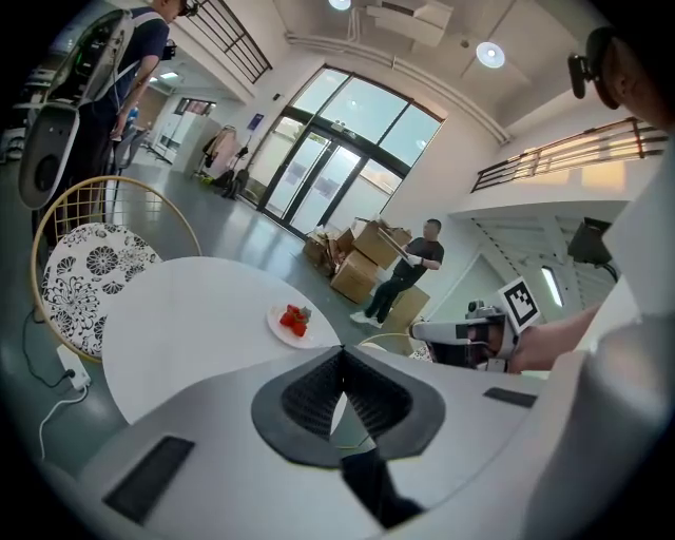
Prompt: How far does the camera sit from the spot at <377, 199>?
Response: The camera is separated from the spot at <377, 199> by 3.286 meters.

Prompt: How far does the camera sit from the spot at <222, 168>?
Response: The camera is separated from the spot at <222, 168> by 2.735 meters.

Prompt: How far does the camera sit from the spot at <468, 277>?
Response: The camera is separated from the spot at <468, 277> by 3.125 meters.

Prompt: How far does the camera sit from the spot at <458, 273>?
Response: The camera is separated from the spot at <458, 273> by 3.142 meters.

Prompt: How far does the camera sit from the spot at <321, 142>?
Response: The camera is separated from the spot at <321, 142> by 3.113 meters.

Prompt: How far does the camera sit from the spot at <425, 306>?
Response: The camera is separated from the spot at <425, 306> by 3.381 meters.

